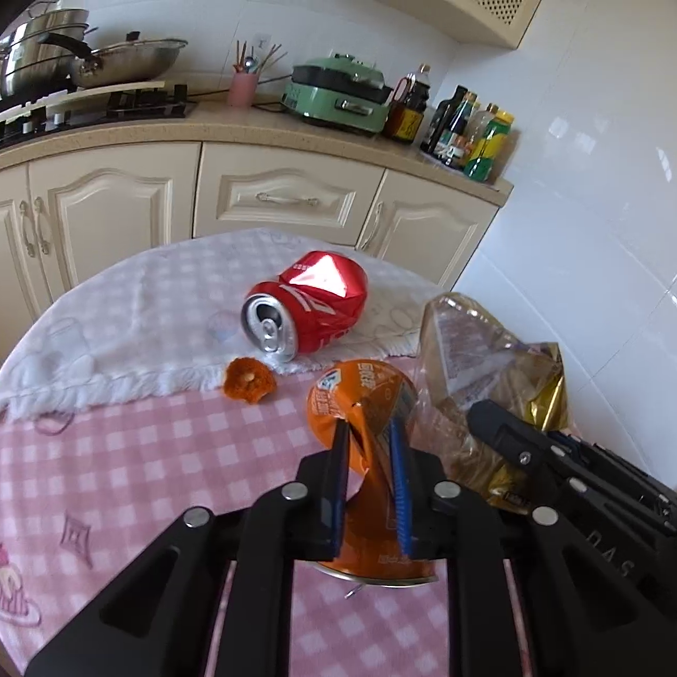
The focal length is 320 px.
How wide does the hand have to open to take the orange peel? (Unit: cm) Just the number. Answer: 4
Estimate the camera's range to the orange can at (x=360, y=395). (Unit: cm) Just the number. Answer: 13
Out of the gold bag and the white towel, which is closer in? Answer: gold bag
